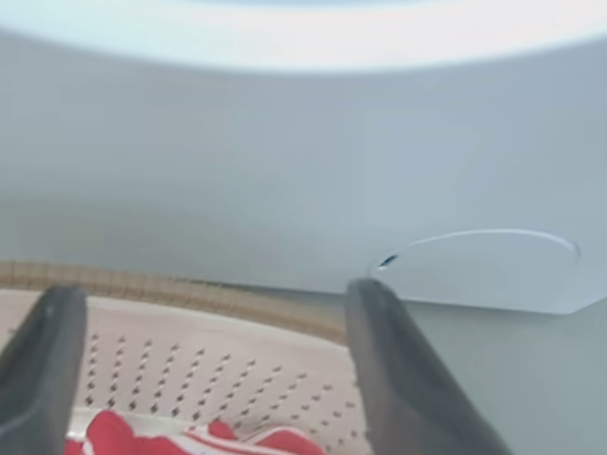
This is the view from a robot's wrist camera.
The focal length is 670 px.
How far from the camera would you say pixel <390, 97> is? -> Around 25.6 cm.
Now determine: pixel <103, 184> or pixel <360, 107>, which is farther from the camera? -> Pixel <103, 184>.
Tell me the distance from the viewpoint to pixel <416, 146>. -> Around 28.5 cm.
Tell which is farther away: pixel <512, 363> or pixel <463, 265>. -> Pixel <512, 363>.
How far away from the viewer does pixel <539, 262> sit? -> Around 39.3 cm.
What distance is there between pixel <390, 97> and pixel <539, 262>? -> Around 18.4 cm.
